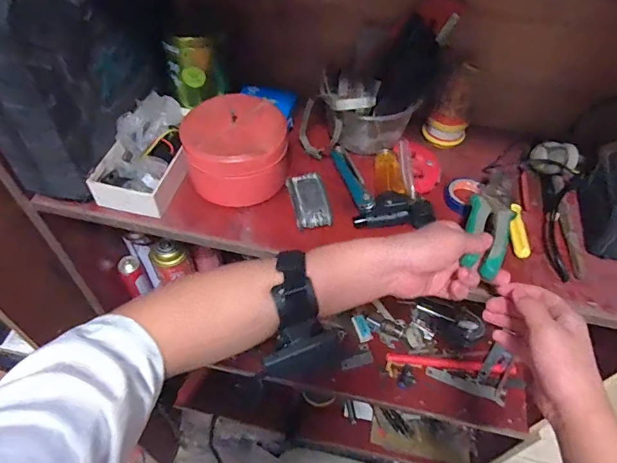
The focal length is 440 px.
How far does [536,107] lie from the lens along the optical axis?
0.62 metres

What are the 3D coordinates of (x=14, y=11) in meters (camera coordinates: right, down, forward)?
(-0.242, -0.181, 0.362)

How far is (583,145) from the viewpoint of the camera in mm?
606

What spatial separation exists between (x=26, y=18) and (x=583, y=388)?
21.31 inches

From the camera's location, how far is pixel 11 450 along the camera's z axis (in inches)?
9.00

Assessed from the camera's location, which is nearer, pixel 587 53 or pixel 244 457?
pixel 587 53

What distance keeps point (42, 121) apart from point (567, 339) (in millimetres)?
519

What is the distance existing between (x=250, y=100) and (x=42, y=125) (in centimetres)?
22.6

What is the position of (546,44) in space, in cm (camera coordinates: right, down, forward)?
(31.5, -24.8, 58.1)

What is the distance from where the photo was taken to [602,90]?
577mm

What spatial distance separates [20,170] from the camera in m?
0.49

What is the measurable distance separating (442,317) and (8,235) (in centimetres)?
73.1

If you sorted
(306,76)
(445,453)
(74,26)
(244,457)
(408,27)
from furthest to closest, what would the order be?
1. (244,457)
2. (445,453)
3. (306,76)
4. (408,27)
5. (74,26)

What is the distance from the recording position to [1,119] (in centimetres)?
43.4

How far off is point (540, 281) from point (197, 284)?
372 mm

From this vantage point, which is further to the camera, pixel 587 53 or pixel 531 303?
pixel 587 53

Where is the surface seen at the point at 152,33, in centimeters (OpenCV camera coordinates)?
(-20.2, -25.6, 56.9)

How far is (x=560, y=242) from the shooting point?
51.3 cm

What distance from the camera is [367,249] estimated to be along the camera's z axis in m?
0.38

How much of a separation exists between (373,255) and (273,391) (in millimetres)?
993

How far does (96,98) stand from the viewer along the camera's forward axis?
49.6 centimetres

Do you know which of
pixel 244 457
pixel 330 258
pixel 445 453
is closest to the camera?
pixel 330 258

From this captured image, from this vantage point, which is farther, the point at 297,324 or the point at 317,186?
the point at 317,186
